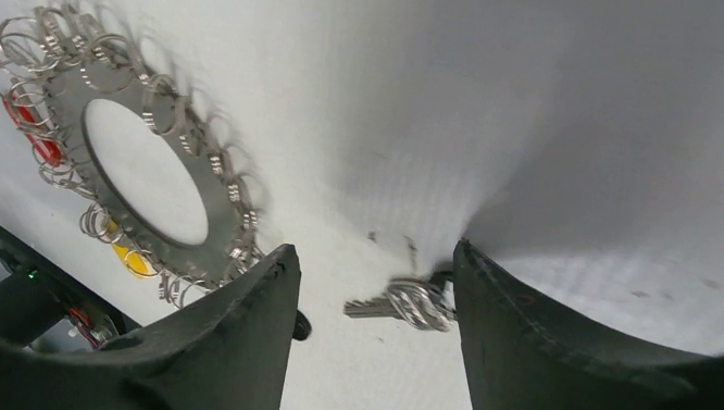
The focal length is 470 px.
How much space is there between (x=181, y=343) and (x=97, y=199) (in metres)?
0.252

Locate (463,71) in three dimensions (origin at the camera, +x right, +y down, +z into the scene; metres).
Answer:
(0.026, -0.034, 0.116)

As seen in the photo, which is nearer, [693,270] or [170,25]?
[693,270]

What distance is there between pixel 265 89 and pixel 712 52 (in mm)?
123

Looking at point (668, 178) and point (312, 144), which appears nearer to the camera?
point (668, 178)

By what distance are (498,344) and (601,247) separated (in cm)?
5.0

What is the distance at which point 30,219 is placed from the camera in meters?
0.399

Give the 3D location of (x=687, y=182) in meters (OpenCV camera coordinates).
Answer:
(0.073, -0.005, 0.102)

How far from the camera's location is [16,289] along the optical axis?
1.479 ft

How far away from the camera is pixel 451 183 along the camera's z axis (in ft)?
0.453

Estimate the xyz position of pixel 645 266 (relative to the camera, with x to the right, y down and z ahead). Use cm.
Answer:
(7.4, 1.6, 11.9)

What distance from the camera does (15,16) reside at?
21.9cm

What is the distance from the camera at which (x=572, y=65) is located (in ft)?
0.332

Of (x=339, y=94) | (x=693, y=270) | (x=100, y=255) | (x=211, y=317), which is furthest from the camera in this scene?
(x=100, y=255)

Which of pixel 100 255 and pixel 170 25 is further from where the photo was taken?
pixel 100 255

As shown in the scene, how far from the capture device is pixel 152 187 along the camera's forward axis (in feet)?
0.798

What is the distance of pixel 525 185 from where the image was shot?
12.5 centimetres

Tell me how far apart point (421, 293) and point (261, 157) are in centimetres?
7.9

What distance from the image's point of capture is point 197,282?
0.274 m

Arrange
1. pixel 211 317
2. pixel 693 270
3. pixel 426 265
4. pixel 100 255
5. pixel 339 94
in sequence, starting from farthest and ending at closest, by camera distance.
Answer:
pixel 100 255, pixel 426 265, pixel 339 94, pixel 693 270, pixel 211 317

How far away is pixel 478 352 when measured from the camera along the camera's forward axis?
112 mm

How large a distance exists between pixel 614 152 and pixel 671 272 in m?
0.036

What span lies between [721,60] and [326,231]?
134mm
